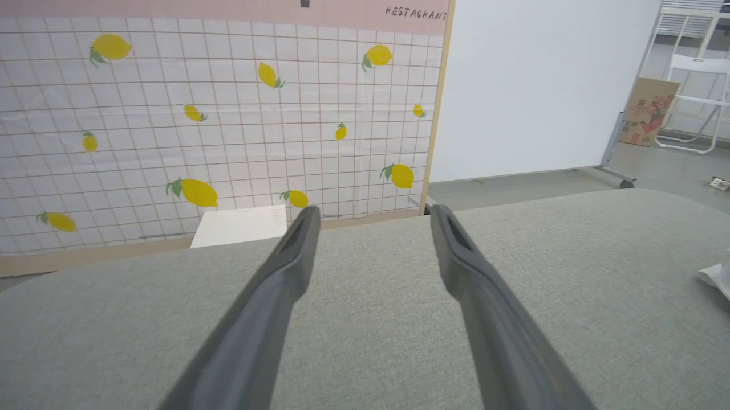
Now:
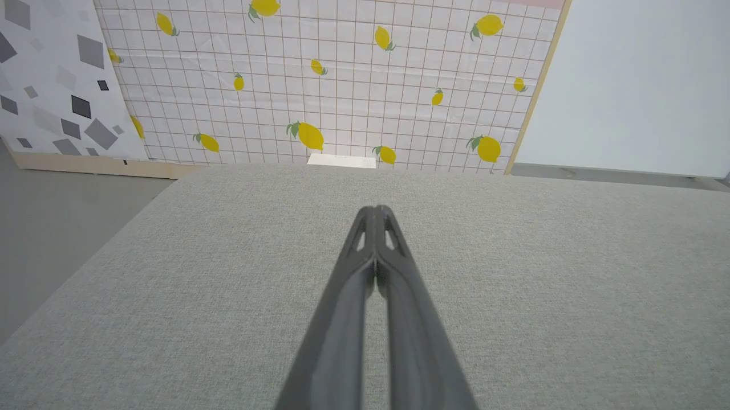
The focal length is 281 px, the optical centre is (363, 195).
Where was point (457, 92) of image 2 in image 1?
[360, 124]
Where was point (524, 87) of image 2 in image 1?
[424, 113]
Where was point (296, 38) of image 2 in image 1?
[160, 82]
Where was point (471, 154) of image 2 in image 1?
[386, 184]
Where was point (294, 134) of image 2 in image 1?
[177, 194]
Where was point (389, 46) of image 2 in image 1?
[277, 83]
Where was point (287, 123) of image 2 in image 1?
[165, 182]
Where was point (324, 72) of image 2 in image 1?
[202, 117]
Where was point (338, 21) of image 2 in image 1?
[210, 59]
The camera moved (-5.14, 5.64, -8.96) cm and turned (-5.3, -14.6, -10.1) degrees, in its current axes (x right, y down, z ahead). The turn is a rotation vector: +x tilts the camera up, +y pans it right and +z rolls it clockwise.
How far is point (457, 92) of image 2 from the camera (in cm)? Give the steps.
Match in image 1: (360, 124)
Lens distortion: small
Without the rotation = (360, 124) rotated by (5.3, 14.6, 10.1) degrees = (450, 100)
Parallax in y = 100 - 92 = 8 px, too small to triangulate
Depth by eye ≈ 84.4 cm
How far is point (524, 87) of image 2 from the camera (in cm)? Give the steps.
Match in image 1: (424, 113)
Lens distortion: small
Without the rotation = (424, 113) rotated by (5.3, 14.6, 10.1) degrees = (527, 94)
Parallax in y = 94 - 87 = 7 px, too small to triangulate
Depth by eye ≈ 83.1 cm
